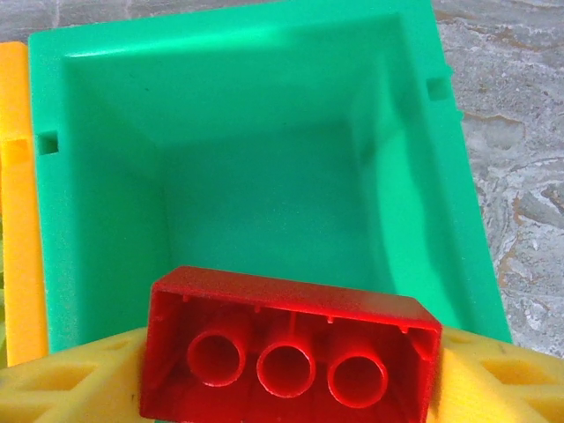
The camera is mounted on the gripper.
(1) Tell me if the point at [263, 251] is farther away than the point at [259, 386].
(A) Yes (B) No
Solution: (A)
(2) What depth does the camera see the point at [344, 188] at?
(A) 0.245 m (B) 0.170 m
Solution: (B)
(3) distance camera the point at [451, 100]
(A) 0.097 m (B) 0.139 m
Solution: (A)
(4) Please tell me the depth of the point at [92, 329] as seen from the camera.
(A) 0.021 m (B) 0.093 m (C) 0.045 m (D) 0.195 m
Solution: (B)
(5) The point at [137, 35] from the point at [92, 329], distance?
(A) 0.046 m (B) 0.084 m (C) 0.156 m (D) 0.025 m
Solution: (B)
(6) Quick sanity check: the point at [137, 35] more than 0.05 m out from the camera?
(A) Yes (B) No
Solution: (A)
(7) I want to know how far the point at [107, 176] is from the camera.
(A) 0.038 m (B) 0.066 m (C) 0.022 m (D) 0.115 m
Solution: (D)
